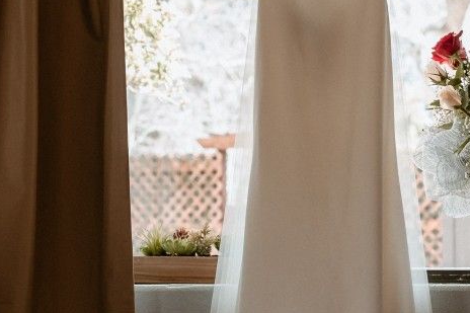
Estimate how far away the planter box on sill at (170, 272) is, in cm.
268.0
